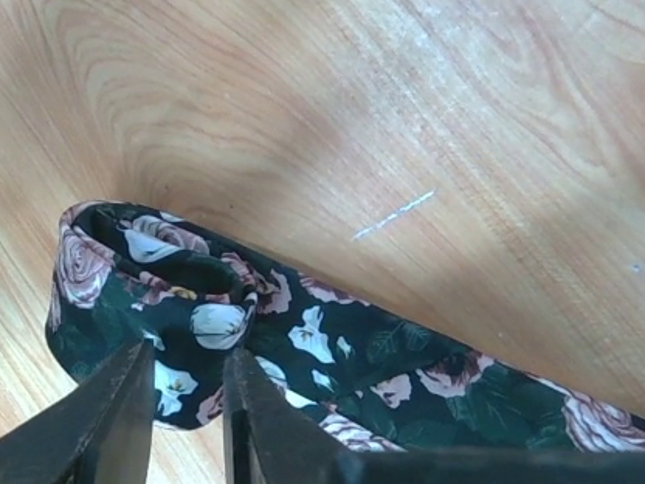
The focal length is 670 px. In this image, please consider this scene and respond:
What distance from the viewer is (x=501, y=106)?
0.156 meters

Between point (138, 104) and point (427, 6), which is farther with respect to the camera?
point (138, 104)

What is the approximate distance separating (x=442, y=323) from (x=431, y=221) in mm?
26

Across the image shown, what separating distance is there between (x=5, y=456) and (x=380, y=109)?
0.390 ft

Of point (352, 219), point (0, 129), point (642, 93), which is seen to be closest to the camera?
point (642, 93)

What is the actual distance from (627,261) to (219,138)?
0.102m

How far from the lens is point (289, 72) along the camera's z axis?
0.561ft

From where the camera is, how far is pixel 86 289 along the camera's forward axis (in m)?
0.153

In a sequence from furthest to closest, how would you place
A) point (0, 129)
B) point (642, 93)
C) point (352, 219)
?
point (0, 129)
point (352, 219)
point (642, 93)

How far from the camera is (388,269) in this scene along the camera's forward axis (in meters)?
0.173

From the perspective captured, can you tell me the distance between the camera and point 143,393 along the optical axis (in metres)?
0.126

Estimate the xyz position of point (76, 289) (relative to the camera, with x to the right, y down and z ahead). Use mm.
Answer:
(-60, 11, 155)

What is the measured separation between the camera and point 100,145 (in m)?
0.196

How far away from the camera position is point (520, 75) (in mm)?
154

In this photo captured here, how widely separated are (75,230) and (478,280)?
99 millimetres

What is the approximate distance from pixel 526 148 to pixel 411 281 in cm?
4.1

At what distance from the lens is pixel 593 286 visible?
6.19 inches

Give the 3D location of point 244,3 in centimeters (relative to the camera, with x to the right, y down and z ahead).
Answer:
(-2.0, -6.1, 17.2)

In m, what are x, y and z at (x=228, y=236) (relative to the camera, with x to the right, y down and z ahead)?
(-0.027, -0.001, 0.187)

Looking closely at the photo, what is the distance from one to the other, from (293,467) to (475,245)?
0.098 m

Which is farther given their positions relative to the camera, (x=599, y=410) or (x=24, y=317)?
(x=24, y=317)

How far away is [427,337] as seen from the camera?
0.167 metres
